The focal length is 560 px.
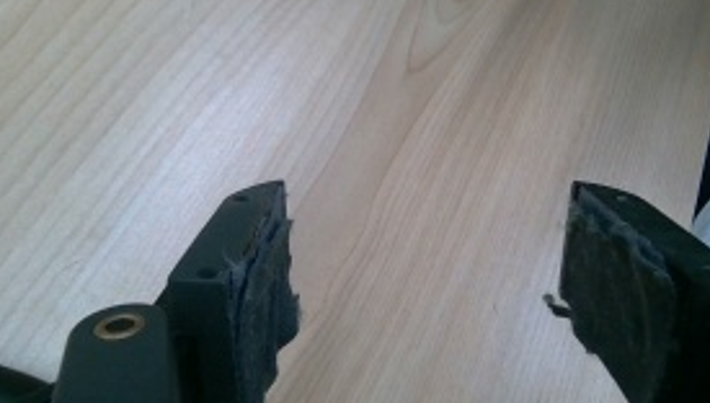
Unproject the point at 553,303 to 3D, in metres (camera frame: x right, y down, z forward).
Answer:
(0.069, 0.035, 0.191)

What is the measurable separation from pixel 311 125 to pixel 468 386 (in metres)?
0.102

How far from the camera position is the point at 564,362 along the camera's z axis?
183 millimetres

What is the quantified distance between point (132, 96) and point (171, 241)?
2.06 inches

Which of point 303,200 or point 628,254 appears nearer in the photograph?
point 628,254

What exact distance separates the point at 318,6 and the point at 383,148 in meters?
0.064

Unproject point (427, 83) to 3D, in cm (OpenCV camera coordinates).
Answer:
(2.8, -4.5, 21.6)

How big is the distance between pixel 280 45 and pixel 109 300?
10.7cm

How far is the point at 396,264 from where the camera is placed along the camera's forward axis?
7.24 inches

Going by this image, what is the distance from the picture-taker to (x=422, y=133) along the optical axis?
206 mm

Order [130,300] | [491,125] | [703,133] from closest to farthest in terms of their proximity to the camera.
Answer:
[130,300] → [491,125] → [703,133]

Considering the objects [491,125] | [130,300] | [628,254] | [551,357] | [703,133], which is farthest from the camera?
[703,133]

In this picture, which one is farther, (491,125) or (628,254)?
(491,125)

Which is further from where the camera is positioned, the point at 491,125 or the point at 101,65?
the point at 491,125

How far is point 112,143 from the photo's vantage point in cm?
17.9

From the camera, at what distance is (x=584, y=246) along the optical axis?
0.099 metres

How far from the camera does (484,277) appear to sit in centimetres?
18.9

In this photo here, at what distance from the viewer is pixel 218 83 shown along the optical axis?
19.6cm

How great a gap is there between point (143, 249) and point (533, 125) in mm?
149

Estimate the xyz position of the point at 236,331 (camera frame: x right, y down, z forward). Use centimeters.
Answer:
(-1.6, 1.8, 7.7)

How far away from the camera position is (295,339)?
6.59 inches

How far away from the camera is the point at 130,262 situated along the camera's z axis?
0.166m

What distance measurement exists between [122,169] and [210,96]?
38 millimetres
